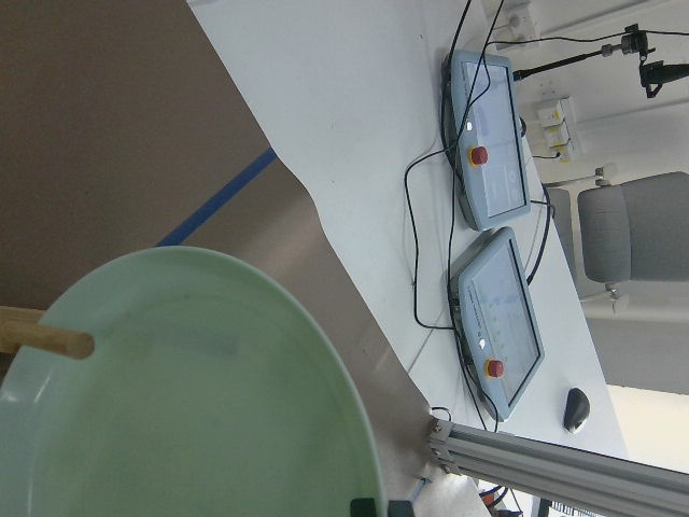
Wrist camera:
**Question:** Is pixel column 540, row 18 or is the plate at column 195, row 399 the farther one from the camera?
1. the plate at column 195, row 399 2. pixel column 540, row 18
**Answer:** 2

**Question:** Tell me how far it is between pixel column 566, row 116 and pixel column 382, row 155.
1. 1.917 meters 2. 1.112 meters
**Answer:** 1

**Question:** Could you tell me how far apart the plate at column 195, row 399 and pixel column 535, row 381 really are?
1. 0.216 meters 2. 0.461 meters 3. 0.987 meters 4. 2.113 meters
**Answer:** 3

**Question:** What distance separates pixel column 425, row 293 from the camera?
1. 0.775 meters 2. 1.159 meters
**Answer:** 1

